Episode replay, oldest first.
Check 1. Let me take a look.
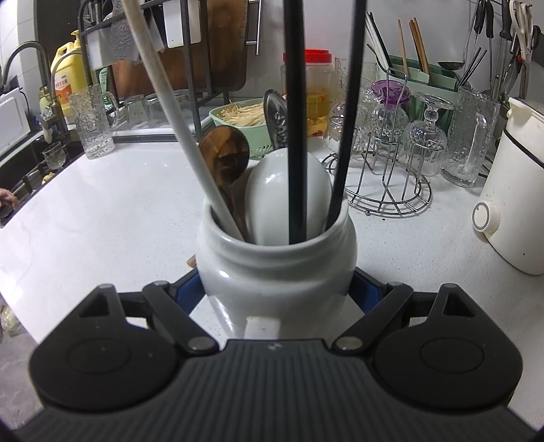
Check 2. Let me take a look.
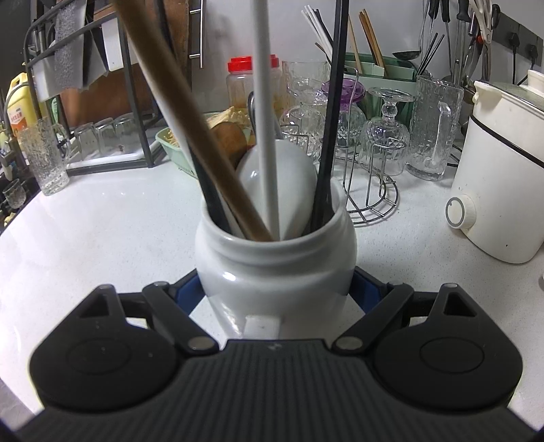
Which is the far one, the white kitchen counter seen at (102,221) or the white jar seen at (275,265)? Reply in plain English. The white kitchen counter is further away.
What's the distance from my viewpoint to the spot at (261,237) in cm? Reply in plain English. 8.8 centimetres.
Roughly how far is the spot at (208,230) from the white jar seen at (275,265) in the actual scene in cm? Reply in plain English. Just about 2.8 centimetres.
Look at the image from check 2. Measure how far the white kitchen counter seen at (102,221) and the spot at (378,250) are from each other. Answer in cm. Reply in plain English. About 35.9 centimetres, straight-line.
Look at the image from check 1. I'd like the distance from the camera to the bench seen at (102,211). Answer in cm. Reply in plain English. Close to 30.1 centimetres.
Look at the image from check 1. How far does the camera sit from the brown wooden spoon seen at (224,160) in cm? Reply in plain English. Close to 10.3 centimetres.
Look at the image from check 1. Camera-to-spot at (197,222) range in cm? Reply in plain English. The spot at (197,222) sits about 28.3 centimetres away.
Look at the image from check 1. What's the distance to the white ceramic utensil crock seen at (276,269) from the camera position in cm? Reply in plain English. Around 8.3 centimetres.
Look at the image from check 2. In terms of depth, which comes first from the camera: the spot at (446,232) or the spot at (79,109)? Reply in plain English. The spot at (446,232) sits closer.
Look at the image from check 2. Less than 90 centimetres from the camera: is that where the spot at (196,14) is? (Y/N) Y.
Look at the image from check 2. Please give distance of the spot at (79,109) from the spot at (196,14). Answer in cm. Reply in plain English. It comes to 34.3 centimetres.
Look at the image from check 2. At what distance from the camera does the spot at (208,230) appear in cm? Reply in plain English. 9.0 centimetres from the camera.
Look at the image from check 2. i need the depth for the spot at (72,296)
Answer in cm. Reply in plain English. Close to 19.7 centimetres.
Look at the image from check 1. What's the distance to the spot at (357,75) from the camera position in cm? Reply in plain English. Its depth is about 7.6 centimetres.
